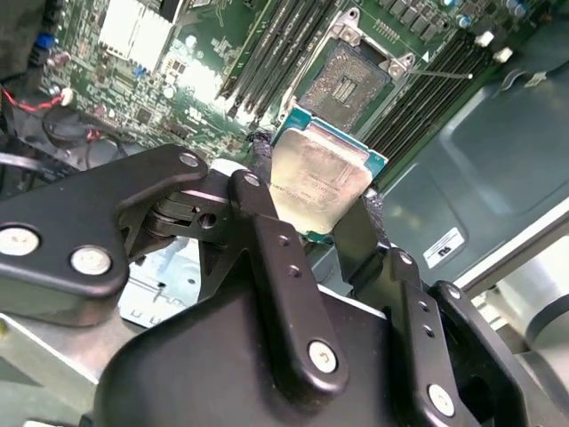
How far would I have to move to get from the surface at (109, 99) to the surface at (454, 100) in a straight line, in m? Approximately 0.289m
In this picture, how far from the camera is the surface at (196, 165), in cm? Approximately 10.3cm
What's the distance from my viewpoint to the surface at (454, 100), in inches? Approximately 11.3in
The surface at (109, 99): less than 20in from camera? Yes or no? Yes
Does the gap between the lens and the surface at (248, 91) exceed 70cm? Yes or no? No
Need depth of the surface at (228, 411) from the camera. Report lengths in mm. Approximately 53mm
